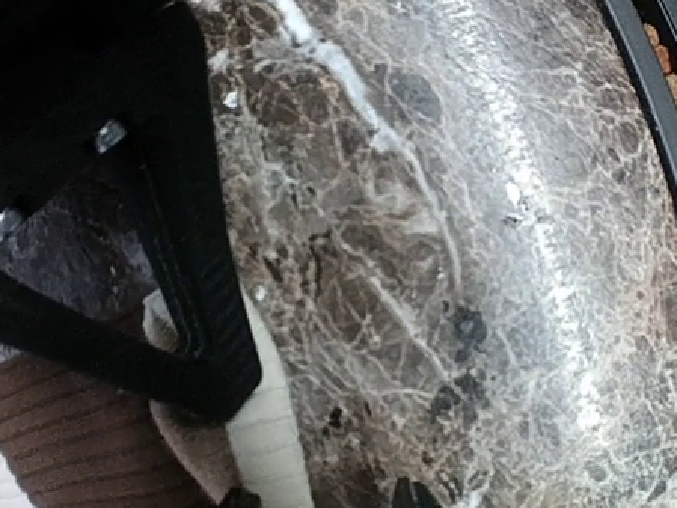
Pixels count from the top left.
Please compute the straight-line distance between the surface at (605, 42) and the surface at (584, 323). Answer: 71 millimetres.
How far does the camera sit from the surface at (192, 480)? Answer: 117 millimetres.
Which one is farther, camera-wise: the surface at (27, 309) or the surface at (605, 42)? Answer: The surface at (605, 42).
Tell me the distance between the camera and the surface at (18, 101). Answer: 59 millimetres.
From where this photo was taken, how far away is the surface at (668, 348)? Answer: 113 millimetres.
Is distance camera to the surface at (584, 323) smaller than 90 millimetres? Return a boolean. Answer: False
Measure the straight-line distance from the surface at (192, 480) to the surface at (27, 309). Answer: 70 millimetres.
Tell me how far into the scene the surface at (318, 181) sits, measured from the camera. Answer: 120 millimetres.
